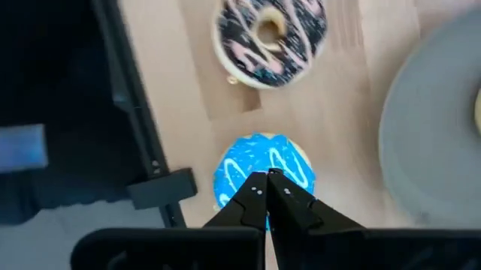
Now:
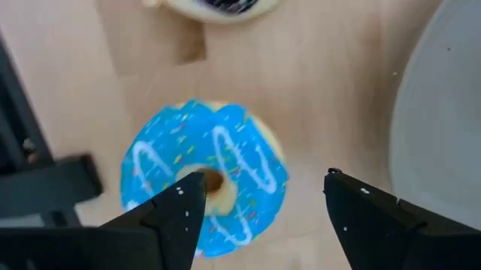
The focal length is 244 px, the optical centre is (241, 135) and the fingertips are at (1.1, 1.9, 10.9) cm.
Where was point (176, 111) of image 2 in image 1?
[248, 139]
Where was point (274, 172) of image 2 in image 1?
[306, 174]
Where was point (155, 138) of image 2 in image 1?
[237, 155]
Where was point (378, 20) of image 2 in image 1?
[367, 78]
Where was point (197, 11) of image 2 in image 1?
[256, 84]
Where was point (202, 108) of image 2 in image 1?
[263, 137]
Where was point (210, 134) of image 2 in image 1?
[267, 152]
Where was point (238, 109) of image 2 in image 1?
[283, 137]
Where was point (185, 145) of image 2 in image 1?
[253, 159]
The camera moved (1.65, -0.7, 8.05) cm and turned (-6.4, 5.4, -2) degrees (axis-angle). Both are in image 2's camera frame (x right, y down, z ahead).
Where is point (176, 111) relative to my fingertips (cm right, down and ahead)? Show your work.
Match in image 1: (248, 139)
Lens distortion: small
With the camera's turn undone = (248, 139) rotated by (6.4, -5.4, 2) degrees = (225, 111)
Shift in x = 225 − 176 = 49 px
Pixels from centre = 225 − 241 = -16 px
Depth = (focal length × move right − pixels from centre × move ahead) / shift = (244 × 1.65 − (-16) × 8.05) / 49 = (402.6 − (-128.8)) / 49 = 531.4 / 49 = 10.8 cm
Right of the camera = (x − centre x) × depth / focal length = (176 − 241) × 10.8 / 244 = -2.9 cm
Down from the camera = (y − centre y) × depth / focal length = (111 − 135) × 10.8 / 244 = -1.1 cm
Offset = (right, down, depth) − fingertips = (-2.9, -1.1, 10.8) − (1.1, 1.9, 10.9) = (-4.0, -3.0, -0.1) cm
Would closing now pinch that exact spot? no
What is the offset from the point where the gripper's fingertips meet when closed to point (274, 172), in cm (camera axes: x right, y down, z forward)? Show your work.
Match in image 1: (306, 174)
Lens distortion: small
With the camera's turn undone = (306, 174) rotated by (6.4, -5.4, 2) degrees = (280, 148)
Shift in y = 148 − 172 = -24 px
Pixels from centre = 148 − 135 = 13 px
Depth = (focal length × move down − pixels from centre × move ahead) / shift = (244 × (-0.7) − 13 × 8.05) / (-24) = (-170.8 − 104.65) / (-24) = -275.45 / (-24) = 11.5 cm
Right of the camera = (x − centre x) × depth / focal length = (274 − 241) × 11.5 / 244 = 1.6 cm
Down from the camera = (y − centre y) × depth / focal length = (172 − 135) × 11.5 / 244 = 1.7 cm
Offset = (right, down, depth) − fingertips = (1.6, 1.7, 11.5) − (1.1, 1.9, 10.9) = (0.5, -0.2, 0.6) cm
Would closing now pinch that exact spot? maybe
